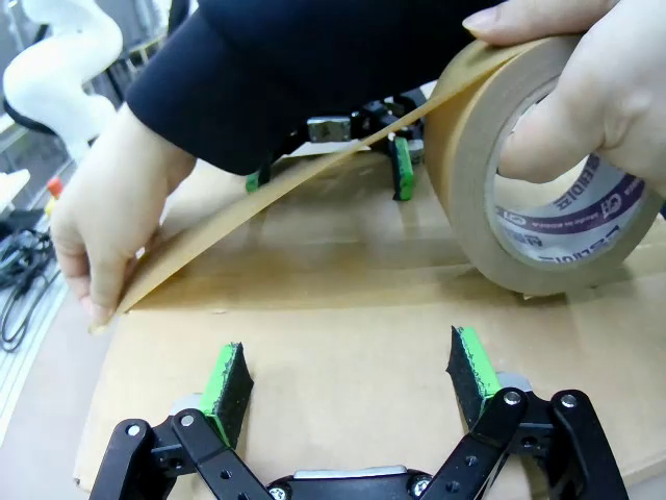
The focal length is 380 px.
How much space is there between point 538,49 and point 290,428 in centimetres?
16.2

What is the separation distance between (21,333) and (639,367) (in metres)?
0.774

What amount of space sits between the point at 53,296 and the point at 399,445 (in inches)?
26.39

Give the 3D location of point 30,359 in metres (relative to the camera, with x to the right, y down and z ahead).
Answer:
(-0.480, 0.159, 0.453)

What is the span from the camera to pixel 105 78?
2.774m

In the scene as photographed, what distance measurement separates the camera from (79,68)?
1.506 feet

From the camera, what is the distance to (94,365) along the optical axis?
0.940 ft

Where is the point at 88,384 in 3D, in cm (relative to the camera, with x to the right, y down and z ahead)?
(-21.3, 10.9, 27.2)

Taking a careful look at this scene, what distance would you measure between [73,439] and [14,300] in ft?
1.692

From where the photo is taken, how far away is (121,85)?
304.8cm

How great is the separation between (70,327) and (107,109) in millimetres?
405

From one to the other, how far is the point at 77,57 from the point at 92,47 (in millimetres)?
36

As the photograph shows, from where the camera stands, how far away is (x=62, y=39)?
16.33 inches

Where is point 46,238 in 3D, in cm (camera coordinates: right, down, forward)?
(-61.0, -4.7, 64.7)

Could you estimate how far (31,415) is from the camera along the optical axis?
0.249m

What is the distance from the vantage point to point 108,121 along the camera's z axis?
535 mm

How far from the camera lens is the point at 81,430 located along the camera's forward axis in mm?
240

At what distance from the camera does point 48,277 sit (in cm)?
57.5
